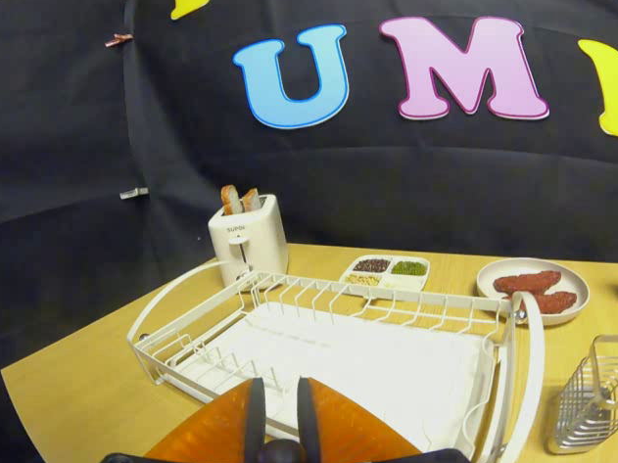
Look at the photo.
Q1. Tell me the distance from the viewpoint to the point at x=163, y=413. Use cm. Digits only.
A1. 29.4

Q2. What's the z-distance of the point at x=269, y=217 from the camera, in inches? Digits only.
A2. 22.6

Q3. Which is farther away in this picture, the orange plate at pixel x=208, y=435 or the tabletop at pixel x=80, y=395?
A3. tabletop

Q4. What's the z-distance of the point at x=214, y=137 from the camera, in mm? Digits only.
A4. 873

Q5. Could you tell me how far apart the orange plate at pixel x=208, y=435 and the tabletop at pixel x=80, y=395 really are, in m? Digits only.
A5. 0.425

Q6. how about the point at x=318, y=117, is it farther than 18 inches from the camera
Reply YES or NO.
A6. YES

